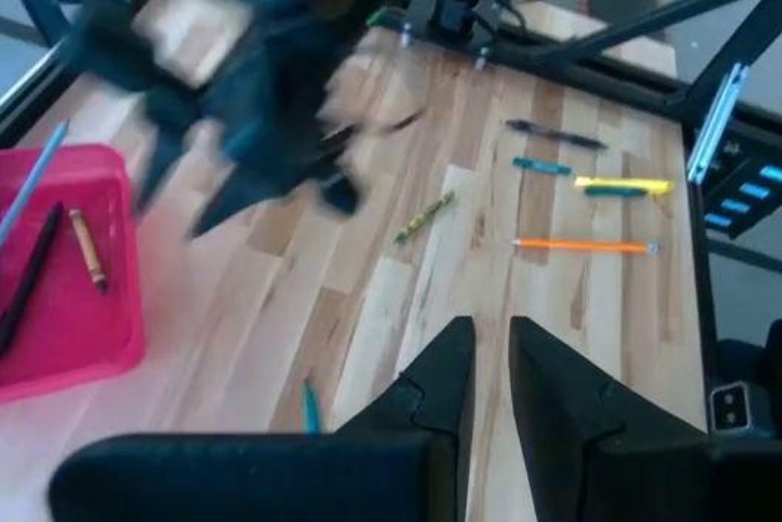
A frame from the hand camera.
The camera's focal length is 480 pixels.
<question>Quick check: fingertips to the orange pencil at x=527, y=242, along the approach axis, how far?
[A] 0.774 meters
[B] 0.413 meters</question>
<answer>[B] 0.413 meters</answer>
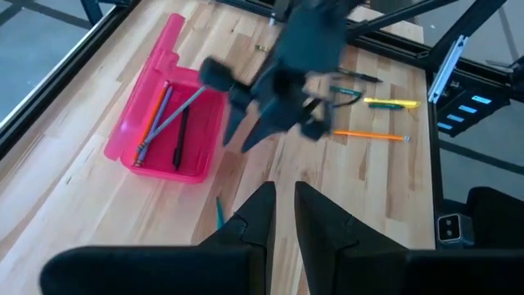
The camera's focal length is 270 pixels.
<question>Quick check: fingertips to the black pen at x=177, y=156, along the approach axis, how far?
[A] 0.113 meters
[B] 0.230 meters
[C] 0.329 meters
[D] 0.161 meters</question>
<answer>[C] 0.329 meters</answer>
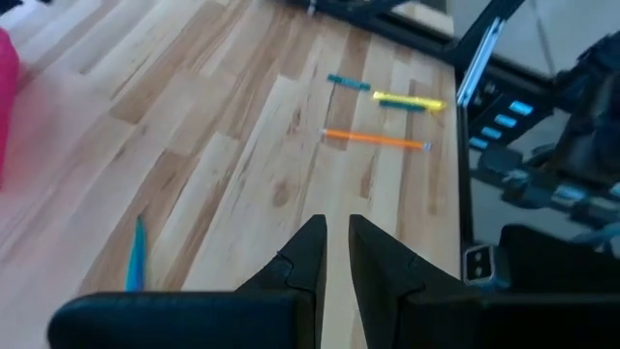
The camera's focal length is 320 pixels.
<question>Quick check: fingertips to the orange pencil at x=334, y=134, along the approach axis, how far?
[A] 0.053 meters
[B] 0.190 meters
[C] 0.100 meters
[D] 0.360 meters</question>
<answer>[D] 0.360 meters</answer>
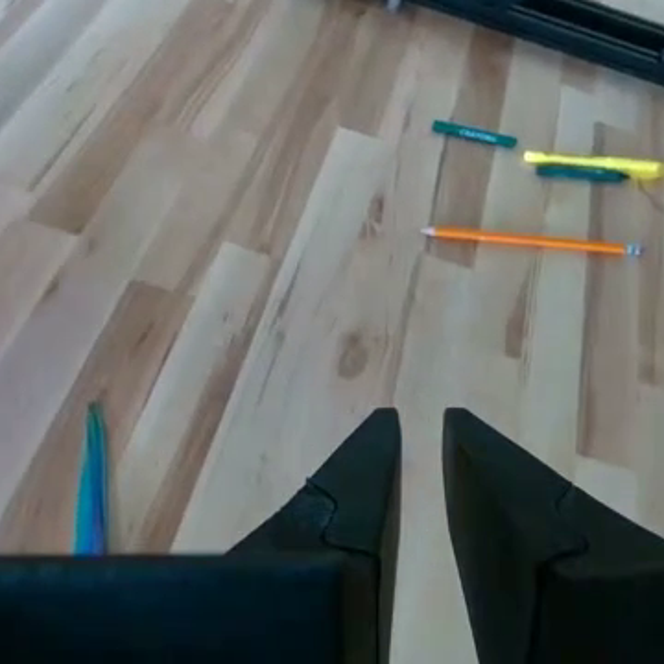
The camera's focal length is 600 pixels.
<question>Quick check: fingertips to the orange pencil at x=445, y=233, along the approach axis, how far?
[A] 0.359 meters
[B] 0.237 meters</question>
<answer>[A] 0.359 meters</answer>
